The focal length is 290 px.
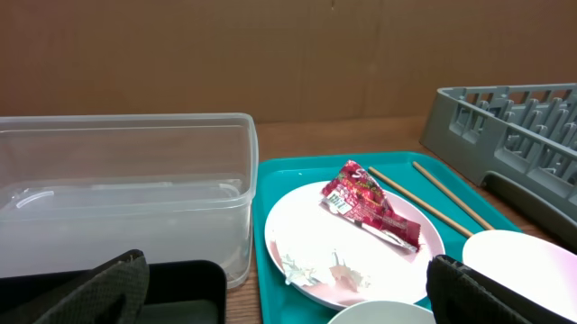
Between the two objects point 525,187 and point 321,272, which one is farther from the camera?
point 525,187

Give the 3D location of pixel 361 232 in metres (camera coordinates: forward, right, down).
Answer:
(0.333, 0.083, 0.080)

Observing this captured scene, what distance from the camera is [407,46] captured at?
0.594 metres

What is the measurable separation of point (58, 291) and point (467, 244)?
0.301m

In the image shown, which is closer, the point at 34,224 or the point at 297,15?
the point at 34,224

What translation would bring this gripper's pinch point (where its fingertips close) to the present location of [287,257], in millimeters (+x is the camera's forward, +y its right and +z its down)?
(194, -1, 60)

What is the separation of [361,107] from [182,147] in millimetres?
408

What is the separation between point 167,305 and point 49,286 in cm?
9.0

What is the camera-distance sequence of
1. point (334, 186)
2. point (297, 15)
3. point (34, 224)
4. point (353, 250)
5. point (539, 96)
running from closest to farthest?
point (34, 224), point (353, 250), point (334, 186), point (297, 15), point (539, 96)

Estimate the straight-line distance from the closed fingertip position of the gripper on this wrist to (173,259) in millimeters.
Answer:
185

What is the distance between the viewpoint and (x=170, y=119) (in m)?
0.358

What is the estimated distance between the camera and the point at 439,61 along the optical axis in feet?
2.052

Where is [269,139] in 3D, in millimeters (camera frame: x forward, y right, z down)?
(551, -38, -45)

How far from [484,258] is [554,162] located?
17.5cm

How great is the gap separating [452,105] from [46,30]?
675 millimetres

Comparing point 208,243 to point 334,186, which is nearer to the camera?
point 208,243

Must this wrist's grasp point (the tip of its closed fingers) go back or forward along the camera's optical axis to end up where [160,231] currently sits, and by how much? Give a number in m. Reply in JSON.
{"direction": "forward", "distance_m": 0.135}

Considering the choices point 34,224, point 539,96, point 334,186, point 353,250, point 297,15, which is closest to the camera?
point 34,224

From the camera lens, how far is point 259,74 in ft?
1.850

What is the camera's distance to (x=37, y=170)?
0.366 metres

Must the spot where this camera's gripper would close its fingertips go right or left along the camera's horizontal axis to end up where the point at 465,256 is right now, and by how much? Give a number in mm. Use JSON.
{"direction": "right", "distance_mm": 158}

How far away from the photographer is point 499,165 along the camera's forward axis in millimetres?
408

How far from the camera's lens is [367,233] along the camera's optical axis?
332 mm

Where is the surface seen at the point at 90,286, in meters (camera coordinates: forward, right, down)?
(0.069, -0.047, 0.029)

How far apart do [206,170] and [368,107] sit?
1.313 ft

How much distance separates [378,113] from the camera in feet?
2.160

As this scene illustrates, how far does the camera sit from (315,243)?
315 millimetres
